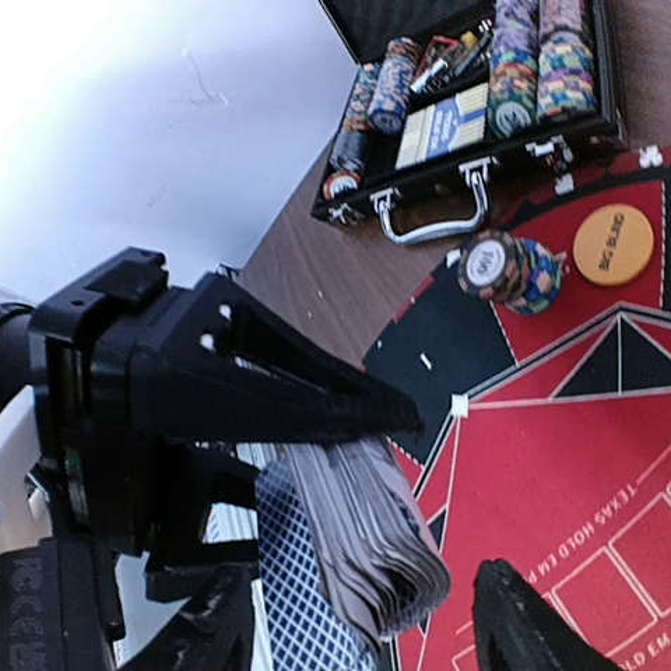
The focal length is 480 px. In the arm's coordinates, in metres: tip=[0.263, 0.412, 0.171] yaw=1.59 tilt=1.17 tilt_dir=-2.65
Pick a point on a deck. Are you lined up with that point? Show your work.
Deck: pixel (369, 531)
Where the gripper would land if it went straight down: (362, 586)
Gap right in the picture ≈ 0.000 m
Gap up in the picture ≈ 0.012 m
Picture right, in the arm's axes = (cos(yaw), sin(yaw)) = (cos(1.59), sin(1.59)) = (-0.019, 1.000)
Picture up, in the arm's axes = (-sin(yaw), cos(yaw)) = (-1.000, -0.019)
Move = gap right × picture right + gap up × picture up = 0.000 × (-0.019, 1.000) + 0.012 × (-1.000, -0.019) = (-0.012, 0.000) m
Target = tip + move = (0.263, 0.412) + (-0.012, 0.000) = (0.251, 0.412) m
Distance to move = √((-0.012)² + 0.000²) = 0.012 m
Lined up (within 0.02 m)? 0.012 < 0.02, so yes
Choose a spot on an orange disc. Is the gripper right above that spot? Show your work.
Orange disc: pixel (612, 245)
Where the gripper would land if it went straight down: (362, 586)
Gap right in the picture ≈ 0.047 m
Gap up in the picture ≈ 0.157 m
Picture right, in the arm's axes = (cos(yaw), sin(yaw)) = (cos(1.59), sin(1.59)) = (-0.019, 1.000)
Picture up, in the arm's axes = (-sin(yaw), cos(yaw)) = (-1.000, -0.019)
Move = gap right × picture right + gap up × picture up = 0.047 × (-0.019, 1.000) + 0.157 × (-1.000, -0.019) = (-0.158, 0.044) m
Target = tip + move = (0.263, 0.412) + (-0.158, 0.044) = (0.105, 0.456) m
Distance to move = √((-0.158)² + 0.044²) = 0.164 m
Lined up (within 0.02 m)? 0.164 ≥ 0.02, so no
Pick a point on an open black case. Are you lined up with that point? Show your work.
Open black case: pixel (474, 113)
Where the gripper would land if it went straight down: (362, 586)
Gap right in the picture ≈ 0.001 m
Gap up in the picture ≈ 0.308 m
Picture right, in the arm's axes = (cos(yaw), sin(yaw)) = (cos(1.59), sin(1.59)) = (-0.019, 1.000)
Picture up, in the arm's axes = (-sin(yaw), cos(yaw)) = (-1.000, -0.019)
Move = gap right × picture right + gap up × picture up = 0.001 × (-0.019, 1.000) + 0.308 × (-1.000, -0.019) = (-0.308, -0.005) m
Target = tip + move = (0.263, 0.412) + (-0.308, -0.005) = (-0.045, 0.407) m
Distance to move = √((-0.308)² + (-0.005)²) = 0.308 m
Lined up (within 0.02 m)? 0.308 ≥ 0.02, so no
